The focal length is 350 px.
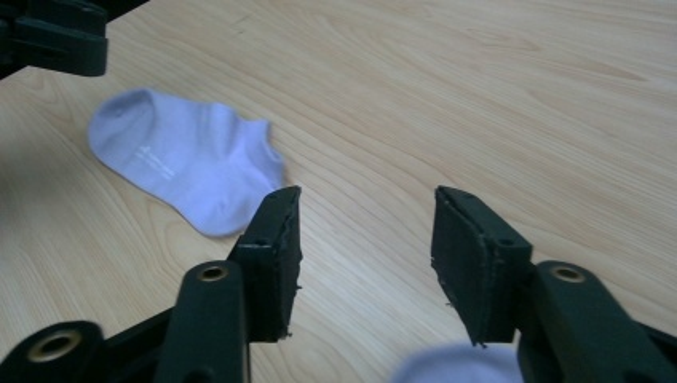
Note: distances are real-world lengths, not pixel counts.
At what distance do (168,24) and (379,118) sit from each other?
0.927 feet

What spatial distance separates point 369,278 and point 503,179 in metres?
0.100

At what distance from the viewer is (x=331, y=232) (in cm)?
20.1

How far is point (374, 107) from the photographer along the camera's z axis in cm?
25.6

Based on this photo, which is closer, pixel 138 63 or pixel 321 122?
pixel 321 122

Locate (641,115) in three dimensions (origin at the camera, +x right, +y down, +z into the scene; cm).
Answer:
(19.2, -4.8, 21.8)

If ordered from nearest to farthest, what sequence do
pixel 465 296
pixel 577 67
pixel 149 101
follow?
pixel 465 296
pixel 577 67
pixel 149 101

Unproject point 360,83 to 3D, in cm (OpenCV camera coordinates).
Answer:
(1.7, -8.5, 27.4)

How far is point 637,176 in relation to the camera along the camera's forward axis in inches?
7.65

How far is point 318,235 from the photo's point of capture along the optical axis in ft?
0.658

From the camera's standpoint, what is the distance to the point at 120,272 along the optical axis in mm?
205

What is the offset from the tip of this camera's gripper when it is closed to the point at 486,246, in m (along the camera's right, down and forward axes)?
(0.022, 0.005, -0.040)

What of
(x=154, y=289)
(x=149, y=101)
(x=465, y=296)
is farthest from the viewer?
(x=149, y=101)

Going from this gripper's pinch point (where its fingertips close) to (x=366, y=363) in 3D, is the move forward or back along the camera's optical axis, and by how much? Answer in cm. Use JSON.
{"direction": "forward", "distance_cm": 4.6}

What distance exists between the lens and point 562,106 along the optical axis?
0.232 meters

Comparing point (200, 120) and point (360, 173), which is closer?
point (360, 173)

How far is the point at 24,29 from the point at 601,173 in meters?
0.323

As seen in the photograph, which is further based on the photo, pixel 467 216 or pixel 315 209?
pixel 315 209

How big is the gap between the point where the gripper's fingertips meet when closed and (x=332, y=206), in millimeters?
99

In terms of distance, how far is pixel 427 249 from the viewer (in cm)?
18.6

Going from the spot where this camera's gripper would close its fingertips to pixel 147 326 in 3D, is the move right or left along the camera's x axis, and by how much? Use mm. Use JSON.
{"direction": "left", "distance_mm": 44}

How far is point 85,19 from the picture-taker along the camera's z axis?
22.5 centimetres

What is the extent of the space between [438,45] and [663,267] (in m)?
0.213

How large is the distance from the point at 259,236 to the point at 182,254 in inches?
6.03

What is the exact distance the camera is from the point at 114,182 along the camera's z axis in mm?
248

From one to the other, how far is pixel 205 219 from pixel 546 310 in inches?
7.55

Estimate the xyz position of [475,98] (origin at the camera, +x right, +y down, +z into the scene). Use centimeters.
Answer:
(9.8, -6.6, 24.7)
